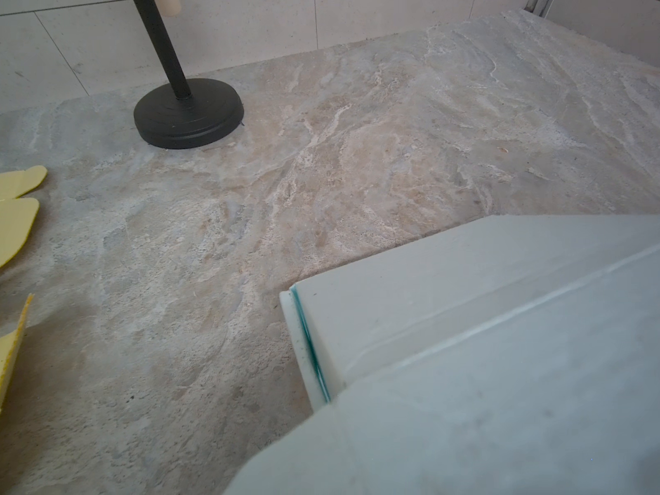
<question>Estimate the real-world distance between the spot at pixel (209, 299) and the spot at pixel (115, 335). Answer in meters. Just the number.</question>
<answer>0.061</answer>
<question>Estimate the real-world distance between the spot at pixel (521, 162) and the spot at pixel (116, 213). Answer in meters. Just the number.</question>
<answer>0.389</answer>
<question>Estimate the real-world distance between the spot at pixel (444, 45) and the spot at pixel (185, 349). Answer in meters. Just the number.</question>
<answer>0.529</answer>
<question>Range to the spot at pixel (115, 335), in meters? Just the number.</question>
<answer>0.187</answer>
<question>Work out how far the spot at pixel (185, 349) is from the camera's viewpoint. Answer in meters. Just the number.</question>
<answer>0.180</answer>
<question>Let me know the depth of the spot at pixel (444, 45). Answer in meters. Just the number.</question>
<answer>0.451</answer>
